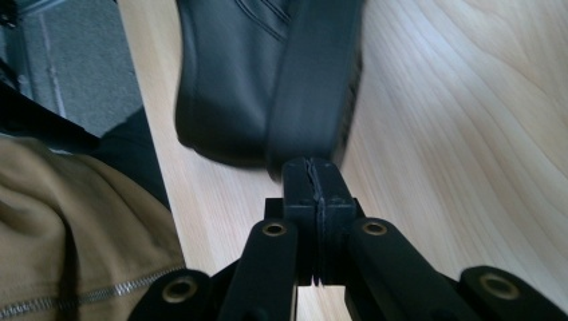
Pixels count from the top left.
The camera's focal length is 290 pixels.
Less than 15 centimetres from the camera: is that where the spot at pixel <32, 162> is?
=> no
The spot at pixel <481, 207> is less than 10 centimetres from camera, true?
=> no
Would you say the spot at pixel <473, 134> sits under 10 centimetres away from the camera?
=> no
